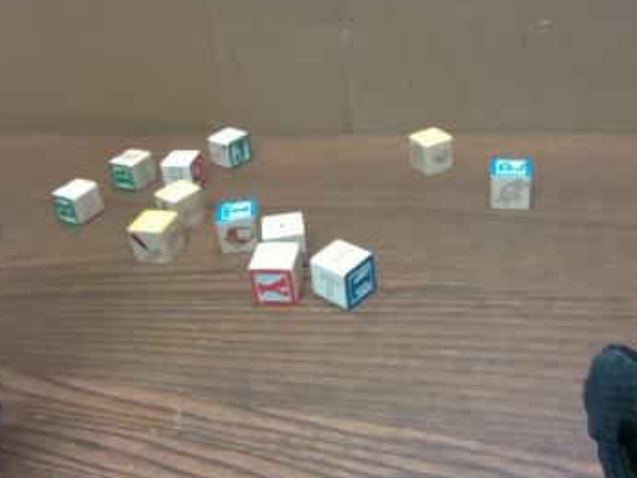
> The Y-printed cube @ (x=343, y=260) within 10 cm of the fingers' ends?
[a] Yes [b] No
b
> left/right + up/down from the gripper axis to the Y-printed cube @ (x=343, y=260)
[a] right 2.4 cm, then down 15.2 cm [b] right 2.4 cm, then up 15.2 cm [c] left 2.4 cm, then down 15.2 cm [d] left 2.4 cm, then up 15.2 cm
a
